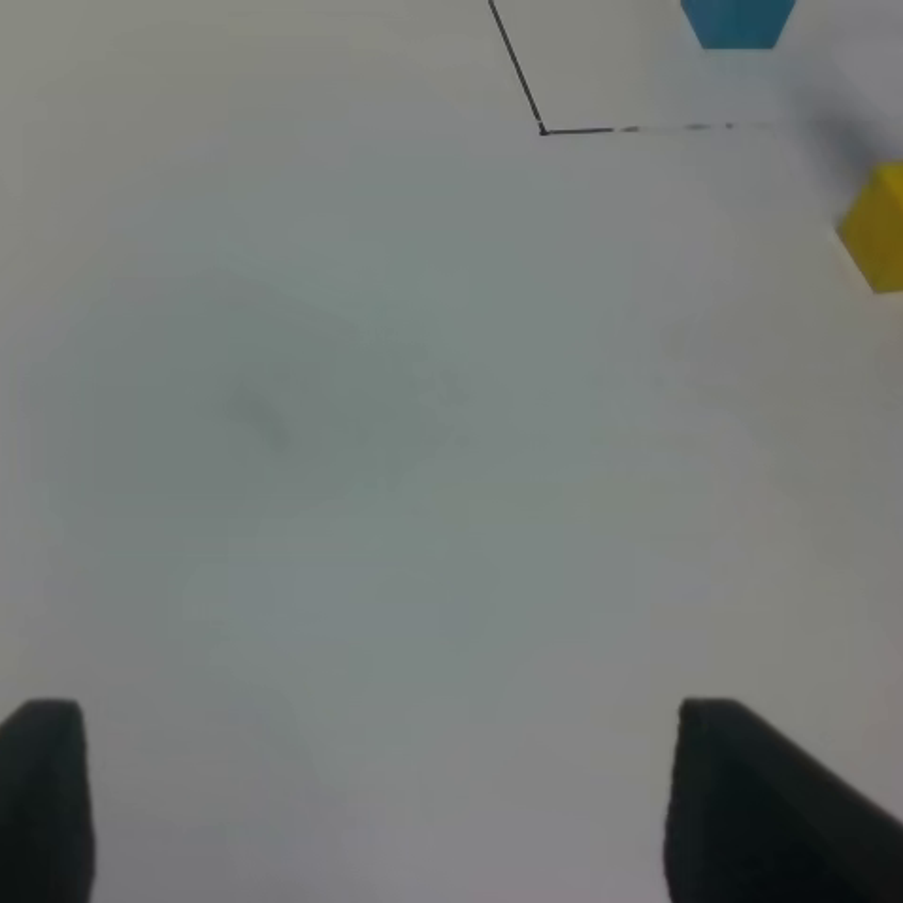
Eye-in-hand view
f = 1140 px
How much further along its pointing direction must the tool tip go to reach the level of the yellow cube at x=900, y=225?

36 centimetres

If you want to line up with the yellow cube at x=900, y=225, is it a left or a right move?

Right

